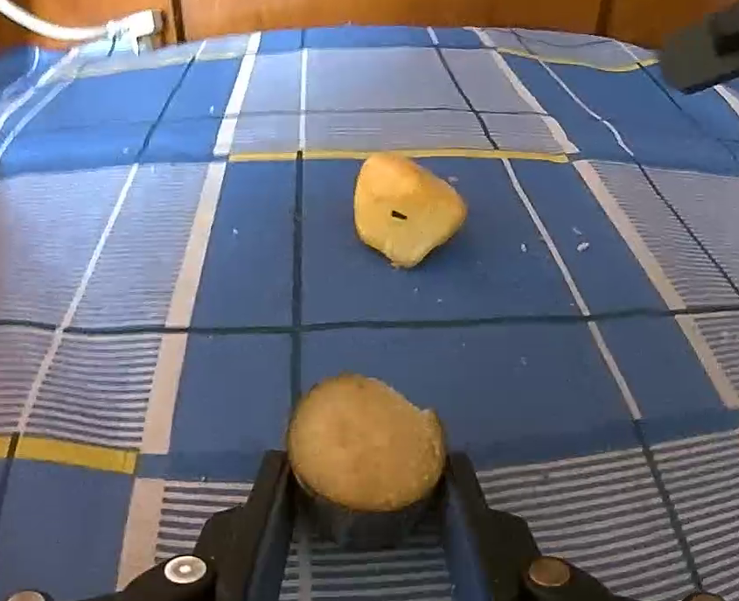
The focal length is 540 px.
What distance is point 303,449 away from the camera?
0.340 ft

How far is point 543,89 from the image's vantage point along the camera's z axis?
314mm

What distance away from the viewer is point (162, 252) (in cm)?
18.5

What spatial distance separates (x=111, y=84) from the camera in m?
0.311

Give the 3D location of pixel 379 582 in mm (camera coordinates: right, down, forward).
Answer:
(2, 60, 104)

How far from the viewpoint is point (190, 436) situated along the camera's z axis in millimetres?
130

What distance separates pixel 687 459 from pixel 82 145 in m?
0.295

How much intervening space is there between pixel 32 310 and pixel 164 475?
8.6 centimetres

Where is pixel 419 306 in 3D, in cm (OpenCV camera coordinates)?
(1.6, 0.2, 17.0)

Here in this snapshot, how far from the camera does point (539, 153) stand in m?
0.250

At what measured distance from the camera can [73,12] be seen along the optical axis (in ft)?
1.206

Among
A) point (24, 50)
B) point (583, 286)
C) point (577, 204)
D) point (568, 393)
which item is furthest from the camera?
point (24, 50)

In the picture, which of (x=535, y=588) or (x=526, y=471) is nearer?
(x=535, y=588)

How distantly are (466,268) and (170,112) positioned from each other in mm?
195

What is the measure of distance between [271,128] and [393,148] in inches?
2.51

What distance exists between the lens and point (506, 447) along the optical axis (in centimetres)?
13.2

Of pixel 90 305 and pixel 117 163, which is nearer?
pixel 90 305

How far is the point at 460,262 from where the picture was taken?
186 mm

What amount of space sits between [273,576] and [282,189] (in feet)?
0.541

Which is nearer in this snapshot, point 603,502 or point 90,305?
point 603,502

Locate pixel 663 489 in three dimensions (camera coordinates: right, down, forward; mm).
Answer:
(78, 49, 120)

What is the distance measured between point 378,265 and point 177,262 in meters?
0.070

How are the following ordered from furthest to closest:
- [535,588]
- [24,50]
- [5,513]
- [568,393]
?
[24,50] → [568,393] → [5,513] → [535,588]
